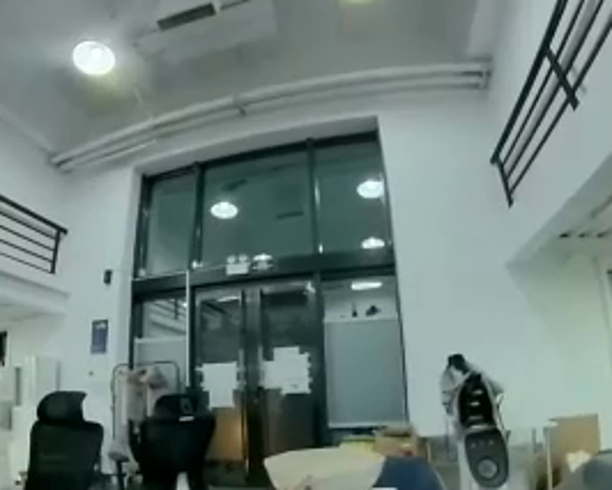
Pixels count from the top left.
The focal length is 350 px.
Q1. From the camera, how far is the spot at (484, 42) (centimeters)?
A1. It's roughly 368.1 centimeters from the lens.

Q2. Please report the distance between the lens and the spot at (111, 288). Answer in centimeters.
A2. Depth: 410.7 centimeters.

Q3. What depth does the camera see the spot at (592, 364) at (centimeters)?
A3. Around 276.5 centimeters.

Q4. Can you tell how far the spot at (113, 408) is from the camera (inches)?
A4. I'd say 133.8 inches.

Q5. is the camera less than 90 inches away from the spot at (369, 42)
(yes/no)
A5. No.

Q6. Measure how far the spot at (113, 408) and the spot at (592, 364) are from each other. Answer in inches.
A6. Close to 206.9 inches.

